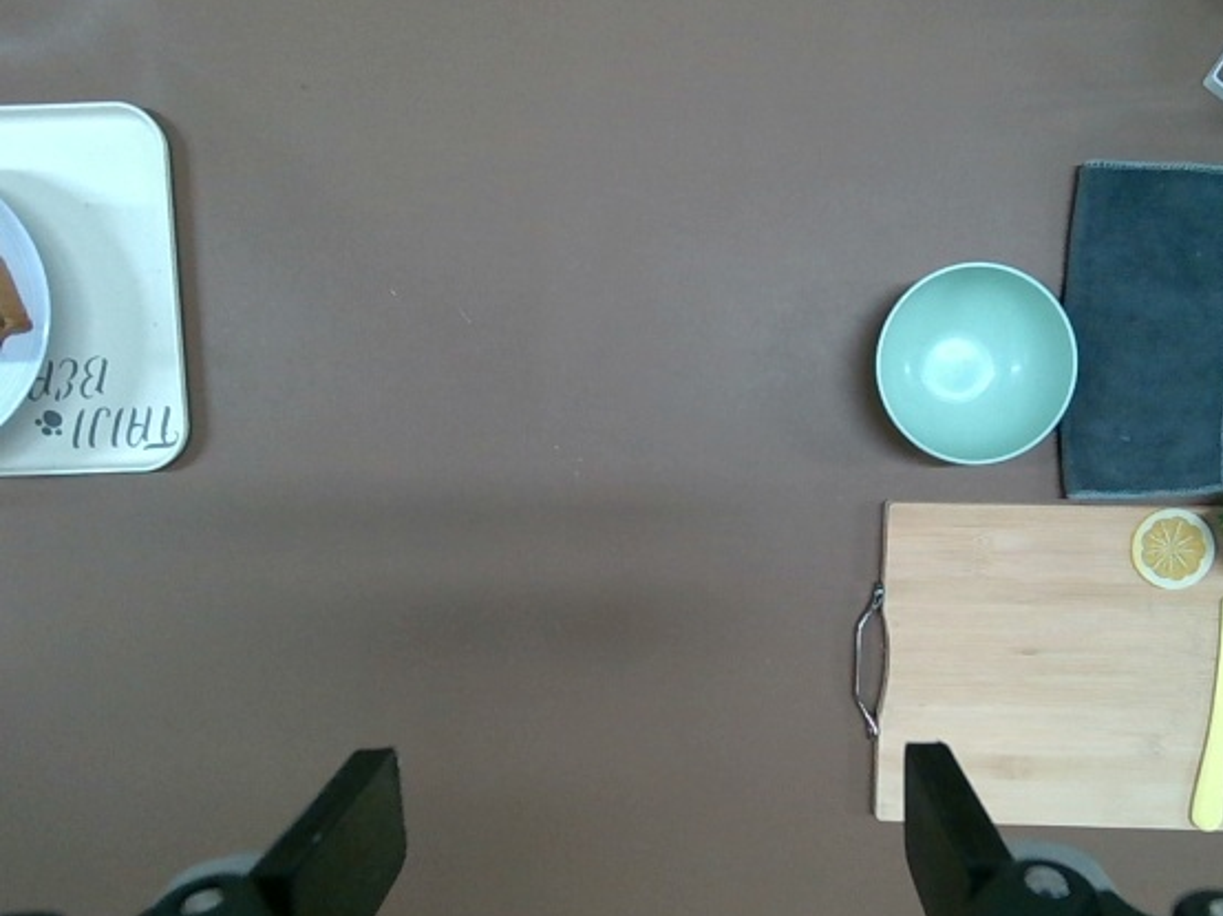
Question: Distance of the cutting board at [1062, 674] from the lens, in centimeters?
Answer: 61.6 cm

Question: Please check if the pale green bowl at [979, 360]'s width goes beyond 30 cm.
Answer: no

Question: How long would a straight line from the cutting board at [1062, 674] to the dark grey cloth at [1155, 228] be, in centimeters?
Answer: 32.5 cm

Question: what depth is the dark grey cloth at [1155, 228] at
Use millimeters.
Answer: 598 mm

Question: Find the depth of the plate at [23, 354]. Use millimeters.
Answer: 625 mm

